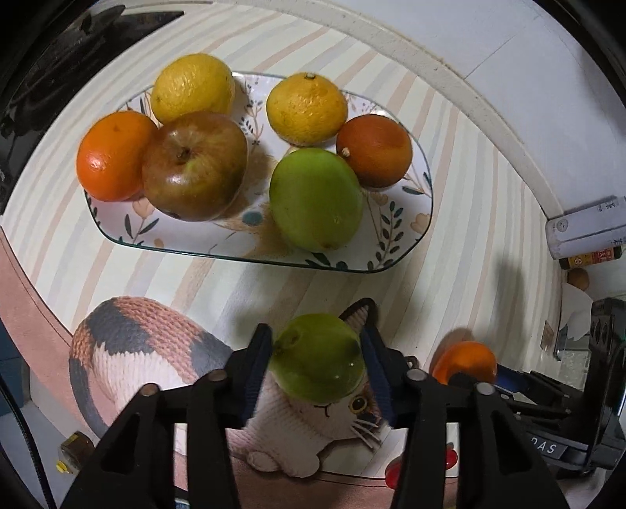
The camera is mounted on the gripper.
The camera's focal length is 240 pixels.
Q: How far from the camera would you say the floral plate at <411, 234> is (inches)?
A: 6.6 inches
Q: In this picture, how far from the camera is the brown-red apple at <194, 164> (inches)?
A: 3.8 inches
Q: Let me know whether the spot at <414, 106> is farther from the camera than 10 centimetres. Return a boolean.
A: True
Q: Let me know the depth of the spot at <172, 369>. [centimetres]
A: 13.6 centimetres
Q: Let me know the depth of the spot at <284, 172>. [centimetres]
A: 11.8 centimetres
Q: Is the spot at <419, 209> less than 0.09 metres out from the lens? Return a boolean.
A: False
